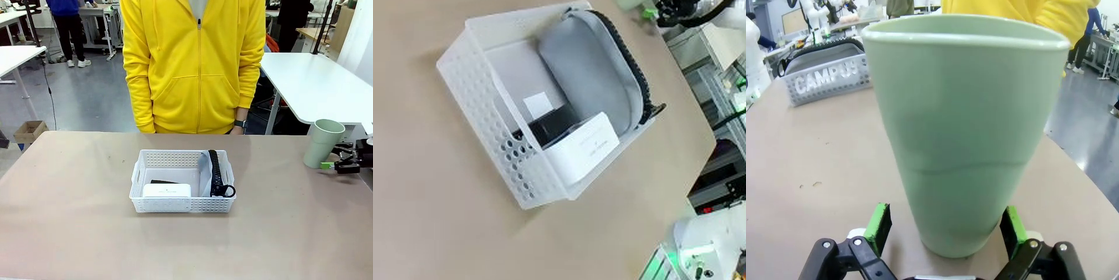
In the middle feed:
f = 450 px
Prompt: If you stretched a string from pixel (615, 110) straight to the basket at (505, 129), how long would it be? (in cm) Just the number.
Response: 20.3

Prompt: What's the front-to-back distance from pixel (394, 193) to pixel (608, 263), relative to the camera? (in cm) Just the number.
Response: 18.5

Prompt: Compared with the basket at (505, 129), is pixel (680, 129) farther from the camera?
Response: yep

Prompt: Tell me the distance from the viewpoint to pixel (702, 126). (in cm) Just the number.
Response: 103.1

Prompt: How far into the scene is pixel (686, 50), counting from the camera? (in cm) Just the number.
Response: 218.5

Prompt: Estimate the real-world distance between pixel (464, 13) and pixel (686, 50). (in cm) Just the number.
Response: 182.0

